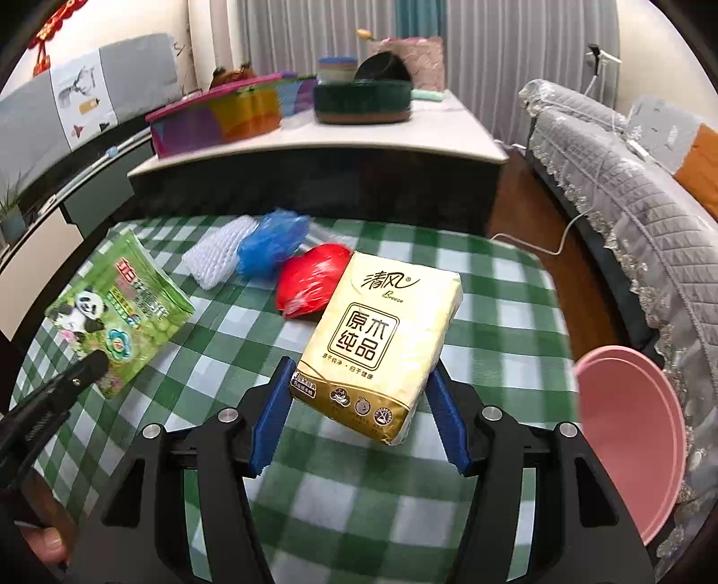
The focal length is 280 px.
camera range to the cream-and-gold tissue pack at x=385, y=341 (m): 0.100
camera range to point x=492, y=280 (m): 0.246
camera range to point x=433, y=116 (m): 0.377
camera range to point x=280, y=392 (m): 0.093
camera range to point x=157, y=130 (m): 0.302
